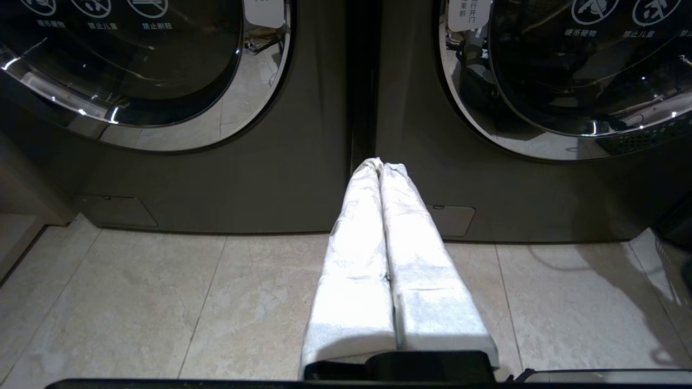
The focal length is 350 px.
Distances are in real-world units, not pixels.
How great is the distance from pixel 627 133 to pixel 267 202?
694mm

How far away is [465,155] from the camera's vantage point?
25.52 inches

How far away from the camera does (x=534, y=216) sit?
779mm

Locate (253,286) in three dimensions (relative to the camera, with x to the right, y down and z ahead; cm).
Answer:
(-21.4, 21.2, 83.5)

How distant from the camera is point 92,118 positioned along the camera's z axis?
608 mm

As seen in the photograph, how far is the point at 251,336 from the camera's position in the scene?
0.759 meters

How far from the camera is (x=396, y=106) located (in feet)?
1.926

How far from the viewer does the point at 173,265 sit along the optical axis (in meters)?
0.883

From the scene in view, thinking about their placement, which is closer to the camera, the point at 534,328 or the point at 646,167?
the point at 646,167

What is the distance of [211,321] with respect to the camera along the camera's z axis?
784 millimetres

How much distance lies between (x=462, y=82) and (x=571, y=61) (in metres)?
0.158

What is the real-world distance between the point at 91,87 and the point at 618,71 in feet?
2.738

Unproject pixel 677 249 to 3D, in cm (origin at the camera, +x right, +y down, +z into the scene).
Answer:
(81.7, 12.8, 84.6)

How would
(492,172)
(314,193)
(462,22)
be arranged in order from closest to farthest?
(462,22)
(492,172)
(314,193)

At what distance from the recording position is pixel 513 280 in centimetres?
81.4

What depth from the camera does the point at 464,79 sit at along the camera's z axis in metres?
0.526

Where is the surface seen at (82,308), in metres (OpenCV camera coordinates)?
(-0.615, 0.263, 0.824)

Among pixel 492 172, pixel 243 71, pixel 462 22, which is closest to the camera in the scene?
pixel 462 22

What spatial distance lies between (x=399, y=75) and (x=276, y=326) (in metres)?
0.574

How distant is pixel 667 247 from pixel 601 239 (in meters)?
0.170

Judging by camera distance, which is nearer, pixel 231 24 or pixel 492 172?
pixel 231 24

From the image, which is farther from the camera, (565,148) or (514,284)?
(514,284)

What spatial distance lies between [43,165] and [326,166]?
61.1 cm
